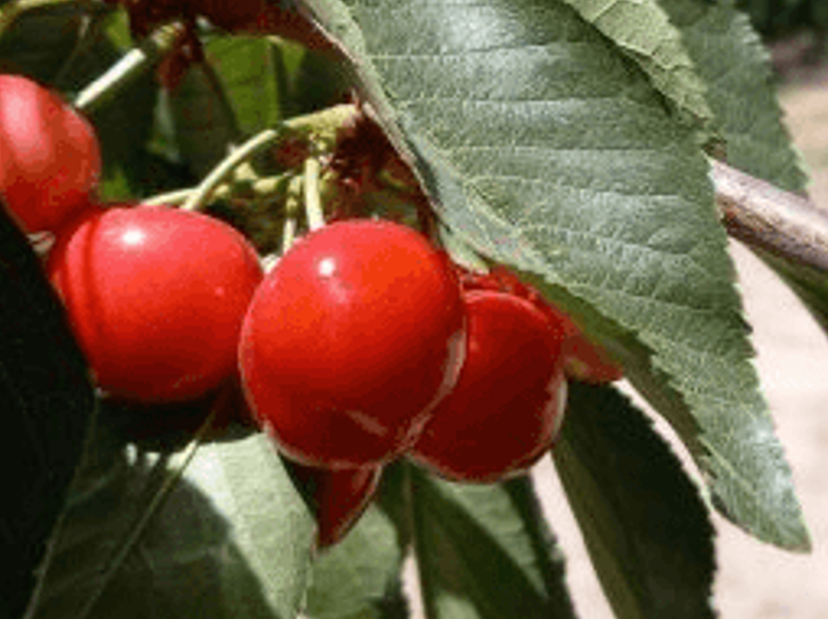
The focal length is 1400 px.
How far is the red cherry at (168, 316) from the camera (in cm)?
15.9
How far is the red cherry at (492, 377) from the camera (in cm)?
16.5
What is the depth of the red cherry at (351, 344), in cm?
15.2
